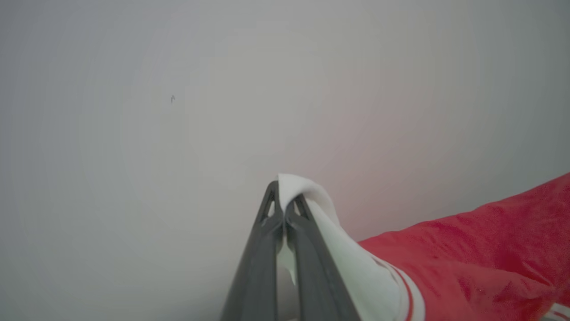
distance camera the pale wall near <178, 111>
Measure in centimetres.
approximately 26.3 cm

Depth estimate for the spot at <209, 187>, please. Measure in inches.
approximately 11.8 in

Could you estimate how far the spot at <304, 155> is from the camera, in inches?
approximately 11.7 in

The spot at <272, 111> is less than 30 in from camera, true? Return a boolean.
true

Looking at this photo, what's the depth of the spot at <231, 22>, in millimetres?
approximately 237 mm

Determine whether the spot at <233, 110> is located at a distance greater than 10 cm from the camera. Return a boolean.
true

